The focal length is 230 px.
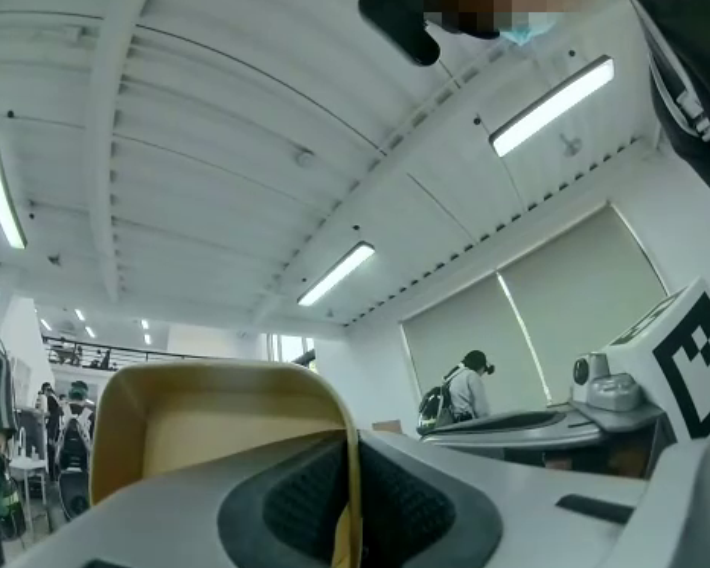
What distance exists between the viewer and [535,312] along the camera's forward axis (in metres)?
2.971

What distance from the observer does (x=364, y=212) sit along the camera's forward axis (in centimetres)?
256.4

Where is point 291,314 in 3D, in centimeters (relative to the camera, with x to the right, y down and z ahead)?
(-118.6, 55.7, 417.6)

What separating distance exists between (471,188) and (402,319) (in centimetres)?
254.6

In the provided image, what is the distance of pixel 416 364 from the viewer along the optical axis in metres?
4.016

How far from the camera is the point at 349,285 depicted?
148.85 inches

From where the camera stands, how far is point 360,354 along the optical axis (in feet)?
15.433

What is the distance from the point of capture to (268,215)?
2.303 metres

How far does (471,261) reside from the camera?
11.741 ft

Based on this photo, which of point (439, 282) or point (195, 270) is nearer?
point (195, 270)

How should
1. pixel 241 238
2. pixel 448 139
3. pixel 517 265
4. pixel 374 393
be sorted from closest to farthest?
pixel 448 139 < pixel 241 238 < pixel 517 265 < pixel 374 393

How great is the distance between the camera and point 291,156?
6.047 ft

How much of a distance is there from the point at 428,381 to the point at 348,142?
3807 mm

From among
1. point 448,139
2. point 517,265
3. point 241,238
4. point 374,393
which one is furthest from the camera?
point 374,393

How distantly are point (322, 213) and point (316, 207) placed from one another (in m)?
0.106

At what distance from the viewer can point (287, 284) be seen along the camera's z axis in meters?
3.063

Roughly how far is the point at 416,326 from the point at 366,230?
88.13 inches

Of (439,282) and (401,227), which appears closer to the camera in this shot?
(401,227)

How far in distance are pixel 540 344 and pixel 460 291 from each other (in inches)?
60.38

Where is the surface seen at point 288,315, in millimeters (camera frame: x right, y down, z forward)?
(-1250, 588, 4190)

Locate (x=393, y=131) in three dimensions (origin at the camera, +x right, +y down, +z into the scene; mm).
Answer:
(335, -1332, 1846)

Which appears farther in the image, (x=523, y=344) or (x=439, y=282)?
(x=439, y=282)

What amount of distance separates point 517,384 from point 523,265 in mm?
1860
